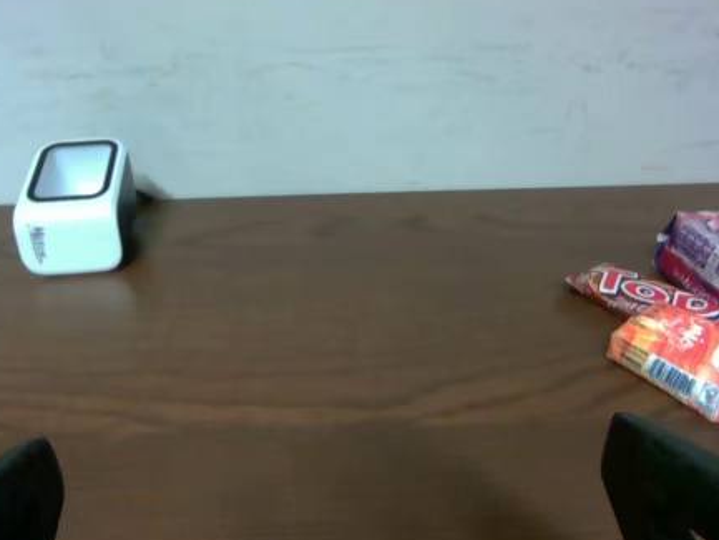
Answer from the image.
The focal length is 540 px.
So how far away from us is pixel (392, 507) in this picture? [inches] I'd say 10.8 inches.
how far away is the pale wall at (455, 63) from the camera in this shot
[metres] I'd estimate 0.553 metres.
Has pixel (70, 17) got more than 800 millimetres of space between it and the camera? no
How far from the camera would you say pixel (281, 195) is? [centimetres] Depth: 61.1 centimetres.
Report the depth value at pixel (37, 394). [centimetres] It's roughly 33.4 centimetres from the lens.
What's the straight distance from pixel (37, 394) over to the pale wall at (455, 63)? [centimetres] Approximately 47.5 centimetres.
